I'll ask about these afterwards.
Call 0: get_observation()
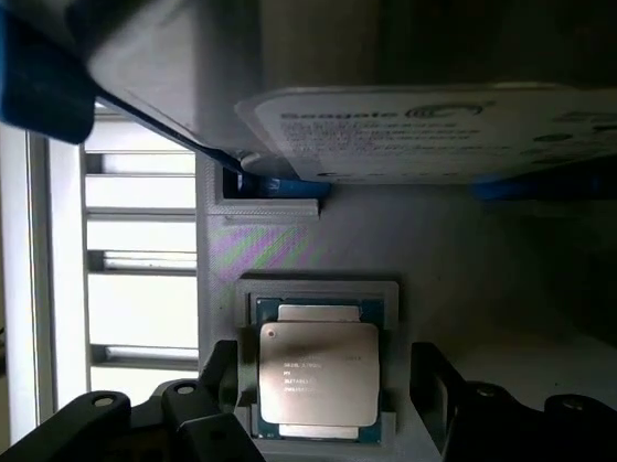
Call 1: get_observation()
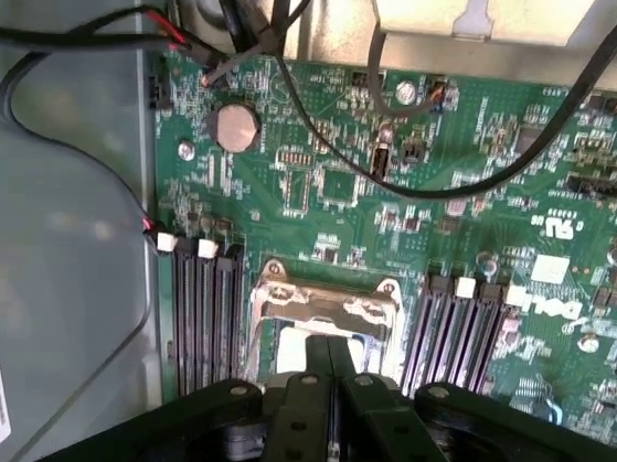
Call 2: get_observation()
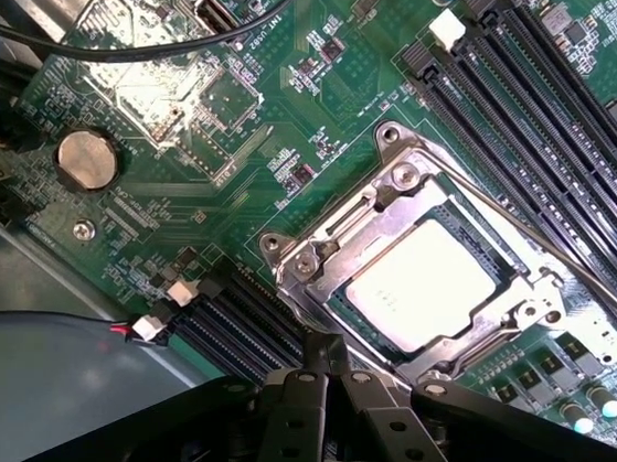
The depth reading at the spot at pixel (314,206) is 0.154 meters.
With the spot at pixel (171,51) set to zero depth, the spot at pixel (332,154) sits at 0.036 meters.
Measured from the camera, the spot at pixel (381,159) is 0.147 meters away.
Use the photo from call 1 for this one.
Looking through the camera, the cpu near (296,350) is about 0.220 meters away.
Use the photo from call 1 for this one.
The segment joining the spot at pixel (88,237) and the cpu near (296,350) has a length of 0.113 meters.
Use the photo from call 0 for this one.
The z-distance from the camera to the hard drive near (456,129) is 0.061 meters.
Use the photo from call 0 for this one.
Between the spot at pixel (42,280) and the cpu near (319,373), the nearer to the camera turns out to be the cpu near (319,373).
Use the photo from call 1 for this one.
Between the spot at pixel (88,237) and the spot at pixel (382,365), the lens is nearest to the spot at pixel (88,237).
